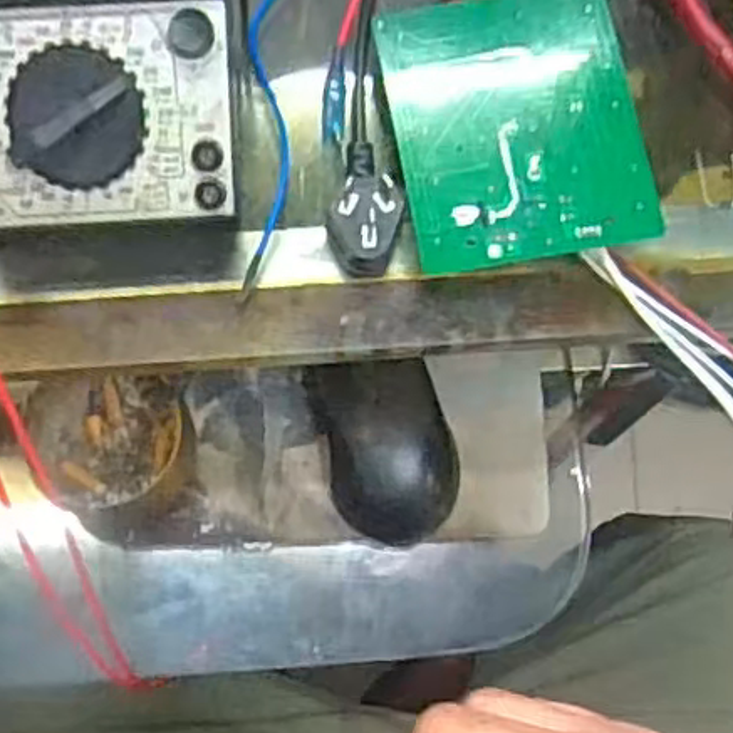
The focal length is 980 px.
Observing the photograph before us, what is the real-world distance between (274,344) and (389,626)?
0.169 m

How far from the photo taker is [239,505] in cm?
48.6

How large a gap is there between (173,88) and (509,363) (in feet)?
0.779

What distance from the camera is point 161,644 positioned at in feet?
1.531

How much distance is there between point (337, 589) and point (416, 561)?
0.142ft

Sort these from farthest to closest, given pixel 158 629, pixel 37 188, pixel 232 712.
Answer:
1. pixel 232 712
2. pixel 158 629
3. pixel 37 188

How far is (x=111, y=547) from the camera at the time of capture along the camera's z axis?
480 millimetres

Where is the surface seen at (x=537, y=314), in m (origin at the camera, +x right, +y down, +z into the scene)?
(0.067, -0.019, 0.399)

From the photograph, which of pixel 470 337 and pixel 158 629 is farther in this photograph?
pixel 158 629

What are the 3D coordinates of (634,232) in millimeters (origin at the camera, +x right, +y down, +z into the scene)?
(102, -50, 392)

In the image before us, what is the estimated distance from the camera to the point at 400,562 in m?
0.491

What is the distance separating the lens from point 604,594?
0.644 m

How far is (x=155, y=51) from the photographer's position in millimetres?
349

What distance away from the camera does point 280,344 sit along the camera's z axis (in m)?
0.390

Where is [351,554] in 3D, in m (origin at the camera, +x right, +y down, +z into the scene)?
(-0.008, 0.095, 0.486)

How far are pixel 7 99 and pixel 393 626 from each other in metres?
0.289

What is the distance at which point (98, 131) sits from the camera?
34.9 cm

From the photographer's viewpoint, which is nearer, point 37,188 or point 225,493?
point 37,188

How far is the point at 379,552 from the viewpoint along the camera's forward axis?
489 mm

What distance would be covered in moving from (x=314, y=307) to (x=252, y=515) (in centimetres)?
13.6

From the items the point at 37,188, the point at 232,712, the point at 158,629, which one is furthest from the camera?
the point at 232,712

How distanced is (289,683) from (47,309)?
0.309 meters
